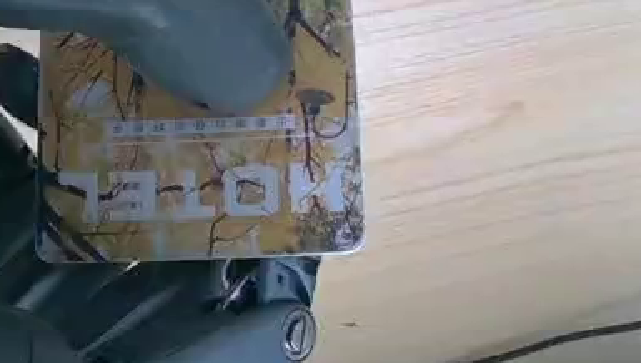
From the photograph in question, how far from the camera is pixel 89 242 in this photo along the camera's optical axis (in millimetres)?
117

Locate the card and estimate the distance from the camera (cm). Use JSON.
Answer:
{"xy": [205, 160], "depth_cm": 11.9}

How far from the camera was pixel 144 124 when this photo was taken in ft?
0.390

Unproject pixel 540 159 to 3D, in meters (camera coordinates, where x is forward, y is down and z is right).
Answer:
(0.305, -0.009, 0.090)

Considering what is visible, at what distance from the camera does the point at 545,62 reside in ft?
0.888

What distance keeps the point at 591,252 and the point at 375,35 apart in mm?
185

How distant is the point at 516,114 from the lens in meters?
0.284

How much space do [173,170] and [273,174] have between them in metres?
0.017

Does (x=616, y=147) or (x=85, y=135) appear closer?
(x=85, y=135)

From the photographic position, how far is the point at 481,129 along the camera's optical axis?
28.4 cm

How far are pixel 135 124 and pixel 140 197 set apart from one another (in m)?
0.012

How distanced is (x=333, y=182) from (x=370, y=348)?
10.23 inches

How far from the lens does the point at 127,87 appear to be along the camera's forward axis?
11.9 cm

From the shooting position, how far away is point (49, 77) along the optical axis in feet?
0.389

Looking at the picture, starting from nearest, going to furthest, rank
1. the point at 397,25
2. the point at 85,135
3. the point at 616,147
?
the point at 85,135, the point at 397,25, the point at 616,147

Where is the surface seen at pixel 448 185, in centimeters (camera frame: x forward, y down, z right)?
(30.0, 0.2, 5.2)

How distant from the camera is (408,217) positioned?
12.09 inches
